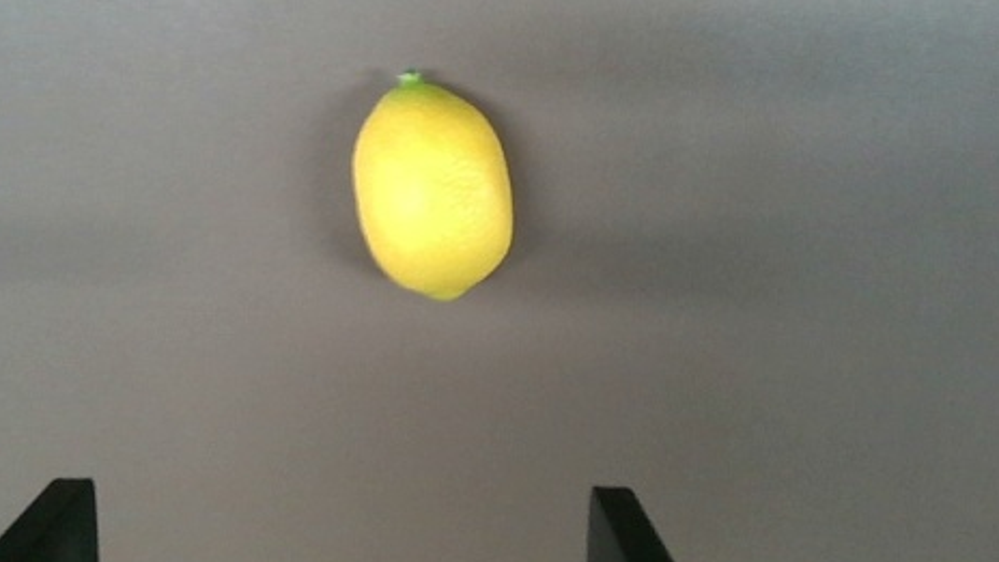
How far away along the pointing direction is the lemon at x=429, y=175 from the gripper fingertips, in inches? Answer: 6.1 inches
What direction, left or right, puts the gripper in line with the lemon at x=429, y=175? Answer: Right
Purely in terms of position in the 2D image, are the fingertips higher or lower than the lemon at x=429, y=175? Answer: Lower
